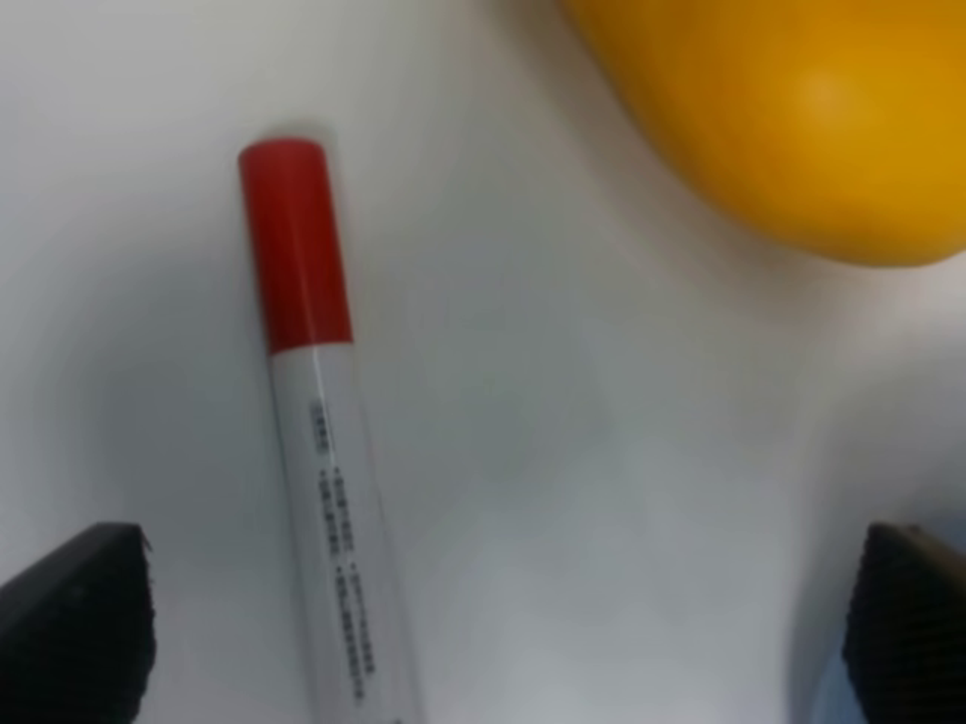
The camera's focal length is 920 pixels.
(1) the move, not forward, that aims the claw at the marker pen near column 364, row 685, in m?
Solution: Left by 0.022 meters; down by 0.037 meters.
(2) Can you tell how far the marker pen is from the camera, in m?
Solution: 0.156 meters.
